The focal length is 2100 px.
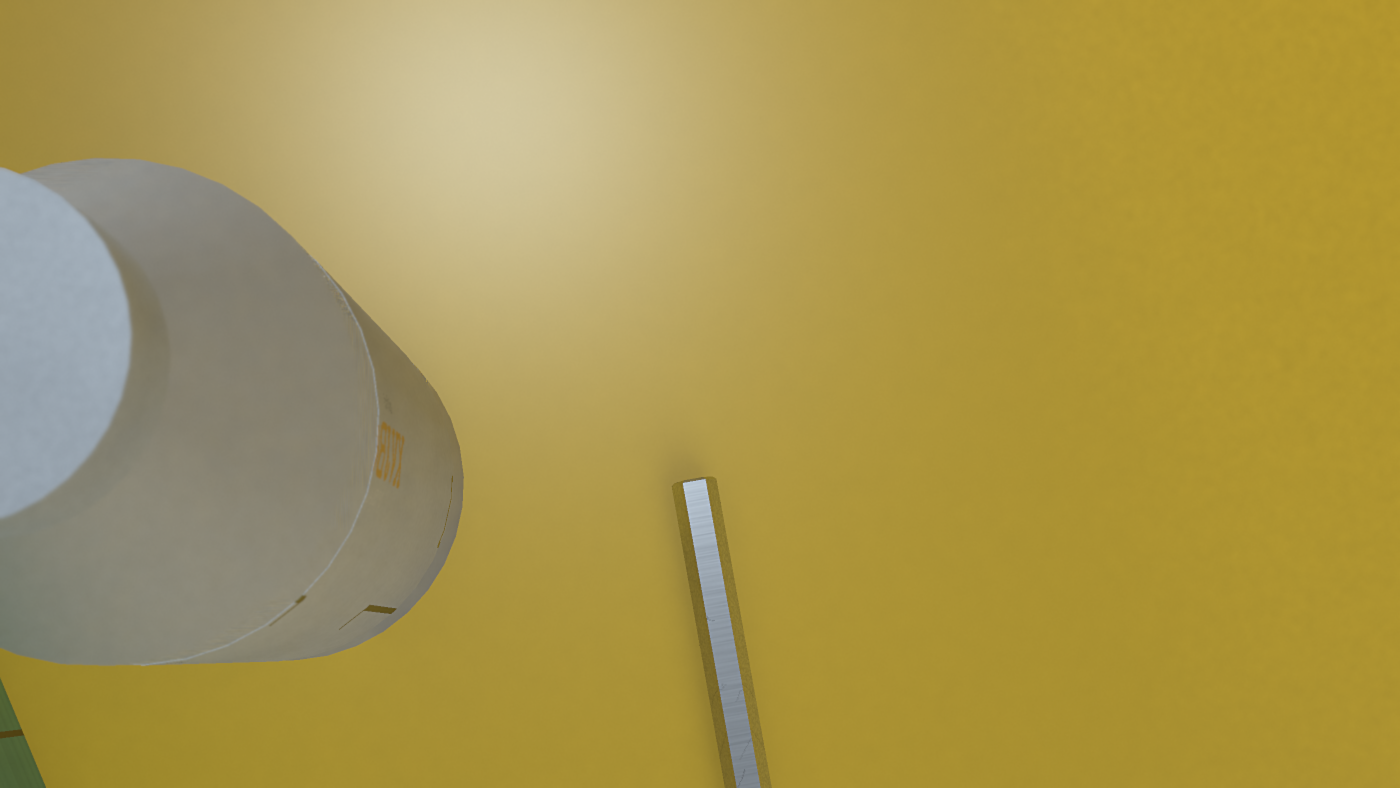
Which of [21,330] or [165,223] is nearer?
[21,330]

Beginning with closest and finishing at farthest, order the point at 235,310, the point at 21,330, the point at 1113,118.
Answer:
the point at 21,330 → the point at 235,310 → the point at 1113,118

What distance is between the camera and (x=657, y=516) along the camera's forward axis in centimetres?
31.8

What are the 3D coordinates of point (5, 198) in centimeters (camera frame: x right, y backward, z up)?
(-5.6, -17.1, 1.6)

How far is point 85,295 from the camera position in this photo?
0.557ft

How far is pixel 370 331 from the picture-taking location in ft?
0.800

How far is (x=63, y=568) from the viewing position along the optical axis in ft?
0.633

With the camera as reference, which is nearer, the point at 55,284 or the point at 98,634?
the point at 55,284

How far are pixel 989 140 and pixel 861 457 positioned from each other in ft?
0.175

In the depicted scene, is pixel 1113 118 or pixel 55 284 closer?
pixel 55 284

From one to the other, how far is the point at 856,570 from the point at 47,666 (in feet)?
0.400

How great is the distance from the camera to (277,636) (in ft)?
0.799

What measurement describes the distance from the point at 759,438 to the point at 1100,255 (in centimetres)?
6.0

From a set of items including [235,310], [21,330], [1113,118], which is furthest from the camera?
[1113,118]

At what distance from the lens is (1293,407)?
1.052 ft

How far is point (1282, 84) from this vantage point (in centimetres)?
32.7

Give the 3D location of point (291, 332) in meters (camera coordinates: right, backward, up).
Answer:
(-0.040, -0.206, 0.006)

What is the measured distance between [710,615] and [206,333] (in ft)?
0.433

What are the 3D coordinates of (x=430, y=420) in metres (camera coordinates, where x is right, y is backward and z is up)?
(-0.036, -0.281, -0.004)

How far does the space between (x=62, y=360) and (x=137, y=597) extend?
3.9cm

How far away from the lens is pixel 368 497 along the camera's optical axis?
23.0cm

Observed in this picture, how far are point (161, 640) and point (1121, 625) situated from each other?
159mm

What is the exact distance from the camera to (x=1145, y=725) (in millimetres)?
315
